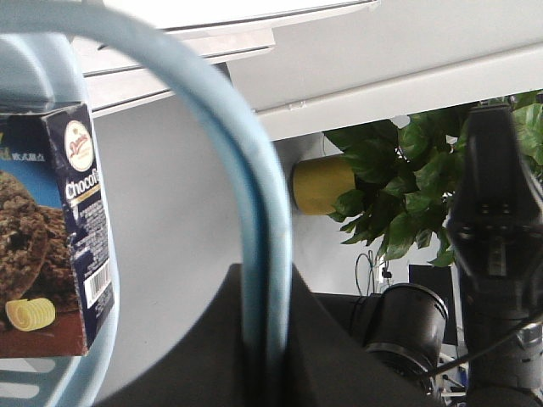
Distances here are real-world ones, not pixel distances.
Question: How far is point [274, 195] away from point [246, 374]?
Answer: 3 centimetres

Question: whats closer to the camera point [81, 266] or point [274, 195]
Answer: point [274, 195]

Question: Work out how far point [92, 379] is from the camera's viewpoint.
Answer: 22 centimetres

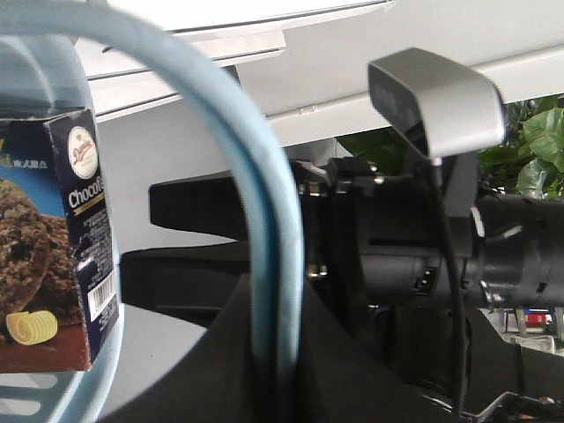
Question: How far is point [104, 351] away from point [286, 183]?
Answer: 20 centimetres

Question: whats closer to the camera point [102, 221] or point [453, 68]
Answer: point [453, 68]

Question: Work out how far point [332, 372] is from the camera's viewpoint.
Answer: 7 centimetres

